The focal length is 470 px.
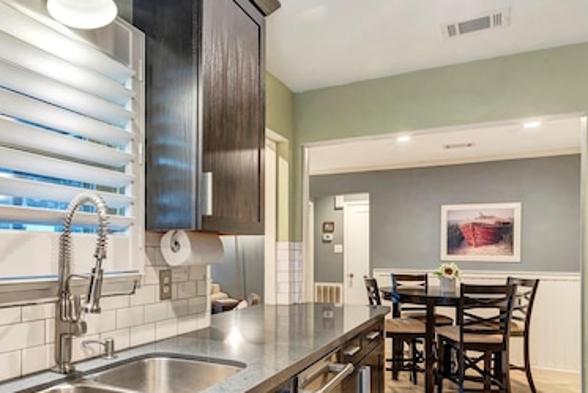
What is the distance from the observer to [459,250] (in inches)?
233

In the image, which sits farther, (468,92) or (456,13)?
(468,92)

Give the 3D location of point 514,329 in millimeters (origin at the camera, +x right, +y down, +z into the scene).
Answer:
(2002, 1244, 4561)

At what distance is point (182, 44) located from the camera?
6.02 ft

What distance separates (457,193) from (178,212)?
194 inches

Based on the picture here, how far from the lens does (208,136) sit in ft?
6.05

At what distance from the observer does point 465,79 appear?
3.32 m

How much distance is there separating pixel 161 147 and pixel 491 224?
4955mm

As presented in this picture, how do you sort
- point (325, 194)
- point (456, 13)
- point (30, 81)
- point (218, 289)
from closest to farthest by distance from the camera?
point (30, 81), point (456, 13), point (218, 289), point (325, 194)

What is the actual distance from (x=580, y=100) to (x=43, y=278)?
3.04m

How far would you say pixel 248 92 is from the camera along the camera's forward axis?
2.22 meters

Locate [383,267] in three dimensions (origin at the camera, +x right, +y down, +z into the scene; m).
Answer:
(1.13, 0.95, 6.27)

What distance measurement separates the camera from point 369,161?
6175mm

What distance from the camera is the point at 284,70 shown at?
132 inches

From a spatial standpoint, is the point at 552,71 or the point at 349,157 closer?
the point at 552,71

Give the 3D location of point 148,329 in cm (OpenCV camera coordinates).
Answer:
(-58, 53, 178)

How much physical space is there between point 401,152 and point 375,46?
2751 mm

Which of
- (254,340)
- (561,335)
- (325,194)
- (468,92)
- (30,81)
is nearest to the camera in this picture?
(30,81)

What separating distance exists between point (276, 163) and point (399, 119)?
2.94ft

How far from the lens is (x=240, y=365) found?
145 cm

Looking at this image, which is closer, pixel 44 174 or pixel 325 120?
pixel 44 174

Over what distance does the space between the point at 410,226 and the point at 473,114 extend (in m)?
3.11

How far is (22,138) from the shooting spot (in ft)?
4.20
